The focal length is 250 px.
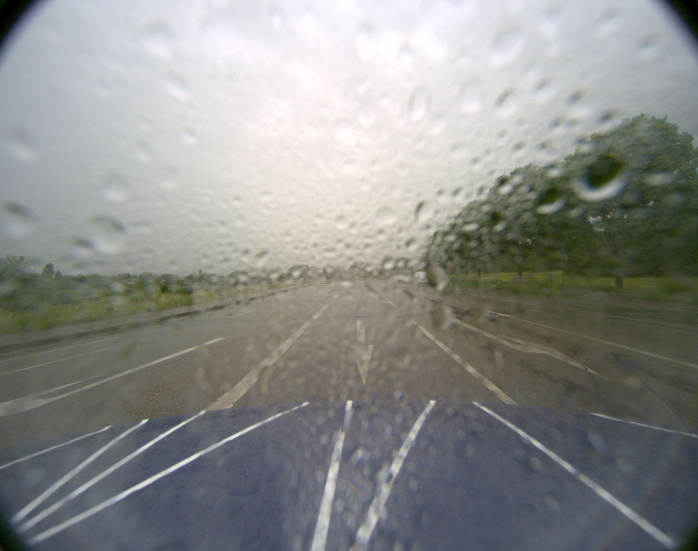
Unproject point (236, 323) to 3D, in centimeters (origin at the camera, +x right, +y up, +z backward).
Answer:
(-447, -177, -964)

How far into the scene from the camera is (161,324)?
10.6m

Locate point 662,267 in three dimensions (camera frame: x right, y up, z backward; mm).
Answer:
(48352, 1656, -37987)

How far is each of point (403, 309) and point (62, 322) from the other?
13.9 metres

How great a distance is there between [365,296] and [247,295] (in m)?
10.7

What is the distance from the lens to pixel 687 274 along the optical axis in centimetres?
3583

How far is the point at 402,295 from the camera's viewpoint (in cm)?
1813

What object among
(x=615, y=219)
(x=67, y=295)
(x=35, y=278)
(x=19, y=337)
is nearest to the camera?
(x=19, y=337)

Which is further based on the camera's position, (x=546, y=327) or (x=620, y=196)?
(x=620, y=196)

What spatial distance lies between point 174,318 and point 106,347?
4762 millimetres

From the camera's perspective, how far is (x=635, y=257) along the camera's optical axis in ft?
138

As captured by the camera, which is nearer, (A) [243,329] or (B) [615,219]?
(A) [243,329]

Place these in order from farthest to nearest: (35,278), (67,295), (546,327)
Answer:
1. (67,295)
2. (35,278)
3. (546,327)

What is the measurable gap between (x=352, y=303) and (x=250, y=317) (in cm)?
562

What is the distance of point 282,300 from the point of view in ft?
58.7

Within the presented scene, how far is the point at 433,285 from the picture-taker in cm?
3327

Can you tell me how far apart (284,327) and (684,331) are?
11182 mm

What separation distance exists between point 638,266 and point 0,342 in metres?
68.1

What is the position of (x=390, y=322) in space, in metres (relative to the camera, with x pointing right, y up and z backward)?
(1.40, -1.51, -8.47)

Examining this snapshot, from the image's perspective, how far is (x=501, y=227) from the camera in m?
23.4

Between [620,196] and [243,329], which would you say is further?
[620,196]

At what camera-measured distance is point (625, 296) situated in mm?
13159

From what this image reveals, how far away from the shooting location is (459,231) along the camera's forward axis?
3485 cm
